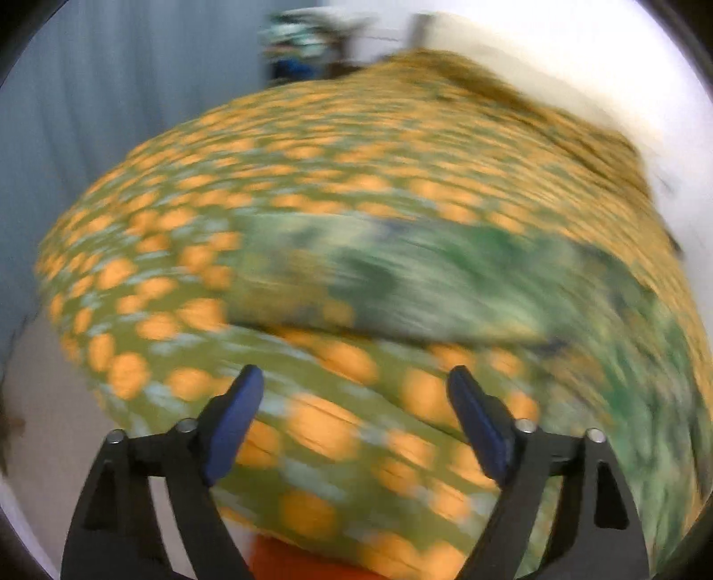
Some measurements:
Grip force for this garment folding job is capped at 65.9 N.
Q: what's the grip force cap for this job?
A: The grip force cap is 65.9 N.
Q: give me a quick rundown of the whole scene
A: A green camouflage garment is lying on what looks like a bed, over a green cover with an orange pattern. A grey-blue curtain hangs at the upper left, with some blurry clutter at the back. Two dark gripper fingers reach in from the bottom.
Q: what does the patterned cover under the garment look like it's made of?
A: It looks like soft woven fabric.
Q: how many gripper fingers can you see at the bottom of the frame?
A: Two fingers
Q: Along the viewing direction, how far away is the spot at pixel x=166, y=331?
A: 21 cm from the camera.
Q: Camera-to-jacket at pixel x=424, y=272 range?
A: Roughly 27 cm from the viewpoint.
